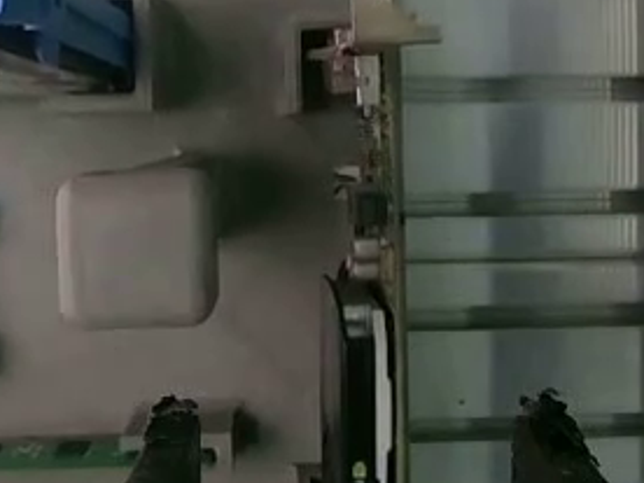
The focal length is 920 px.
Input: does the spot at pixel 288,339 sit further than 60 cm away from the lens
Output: no
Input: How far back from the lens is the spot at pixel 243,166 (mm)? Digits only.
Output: 309
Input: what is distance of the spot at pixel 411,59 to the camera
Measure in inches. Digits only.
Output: 12.3
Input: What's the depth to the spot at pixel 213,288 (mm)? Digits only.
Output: 177
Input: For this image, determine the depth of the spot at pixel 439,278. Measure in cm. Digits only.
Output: 32.2
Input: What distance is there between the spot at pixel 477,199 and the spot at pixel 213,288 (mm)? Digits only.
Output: 162
